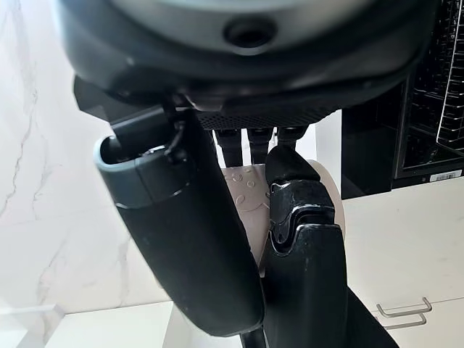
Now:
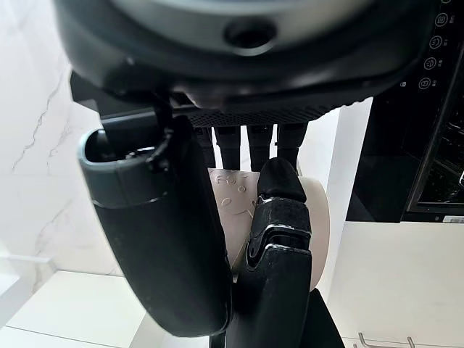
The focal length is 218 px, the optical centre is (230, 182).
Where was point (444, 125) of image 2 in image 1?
[411, 92]
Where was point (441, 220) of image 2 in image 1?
[428, 180]
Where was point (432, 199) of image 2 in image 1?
[415, 163]
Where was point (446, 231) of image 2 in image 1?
[434, 190]
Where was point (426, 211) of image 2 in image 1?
[412, 175]
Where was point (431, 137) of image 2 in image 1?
[401, 105]
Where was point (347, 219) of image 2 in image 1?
[342, 198]
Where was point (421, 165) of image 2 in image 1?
[398, 133]
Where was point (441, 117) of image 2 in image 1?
[406, 85]
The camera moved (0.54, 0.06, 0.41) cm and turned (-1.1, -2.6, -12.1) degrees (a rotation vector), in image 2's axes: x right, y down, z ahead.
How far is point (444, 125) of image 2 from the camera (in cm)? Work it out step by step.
In image 1: (411, 92)
Lens distortion: small
Corrected for the turn = (411, 92) rotated by (1.1, 2.6, 12.1) degrees = (446, 126)
Parallax in x = 446 - 444 = 2 px, too small to triangulate
Depth ~ 31.5 cm
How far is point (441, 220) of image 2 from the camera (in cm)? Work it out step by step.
In image 1: (428, 180)
Lens distortion: small
Corrected for the turn = (428, 180) rotated by (1.1, 2.6, 12.1) degrees = (443, 220)
Parallax in x = 443 - 441 = 2 px, too small to triangulate
Depth ~ 38.8 cm
